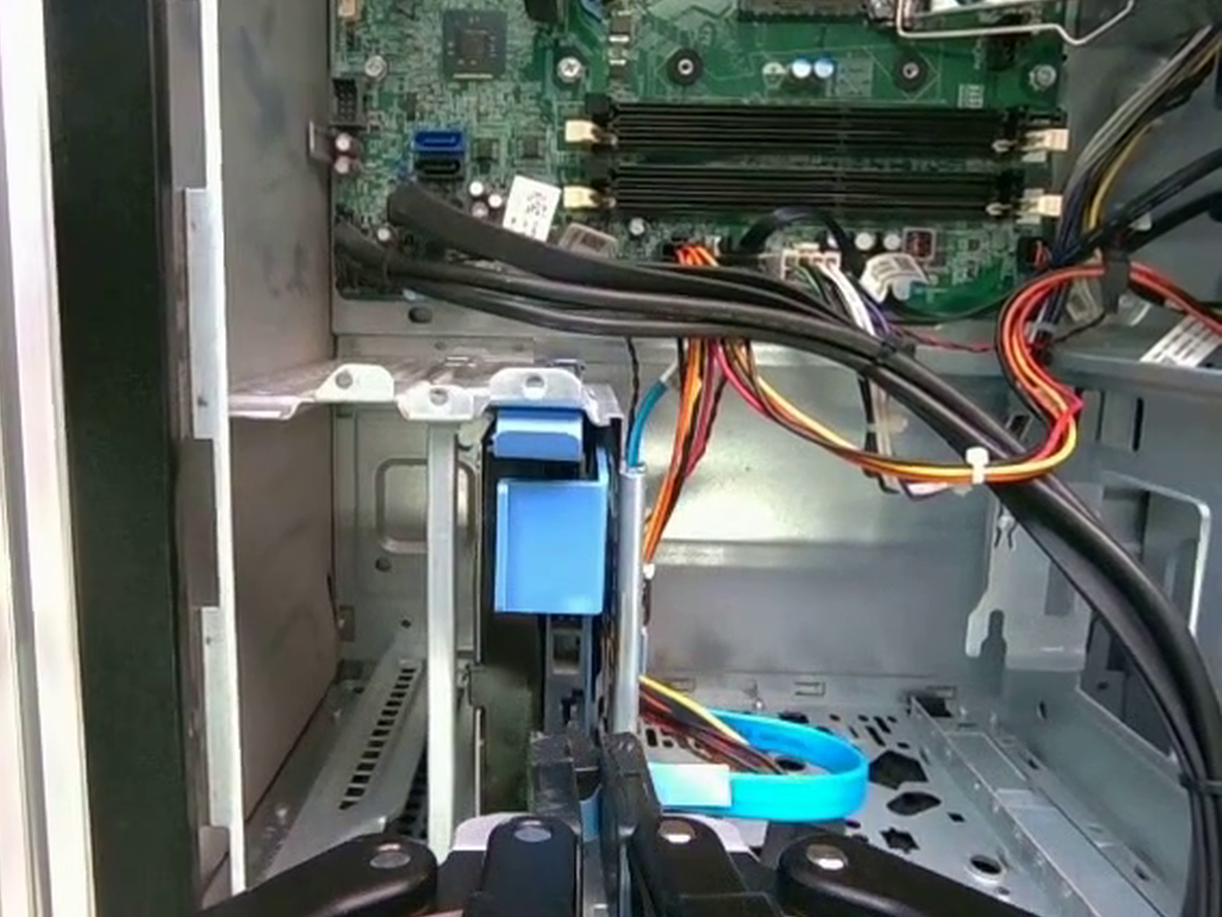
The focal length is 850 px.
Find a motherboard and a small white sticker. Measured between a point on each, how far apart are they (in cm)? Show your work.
Motherboard: at (642, 69), depth ≈ 28.8 cm
Small white sticker: at (530, 205), depth ≈ 22.8 cm
Offset in the image plane ≈ 7.2 cm
Depth offset = 28.8 - 22.8 = 6.0 cm
Distance = √(offset in the image plane² + depth offset²) = √(7.2² + 6.0²) = 9.4 cm
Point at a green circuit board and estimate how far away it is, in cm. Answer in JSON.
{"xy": [401, 16], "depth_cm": 28.8}
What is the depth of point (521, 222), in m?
0.23
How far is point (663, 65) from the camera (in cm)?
28.7
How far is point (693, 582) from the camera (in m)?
0.33
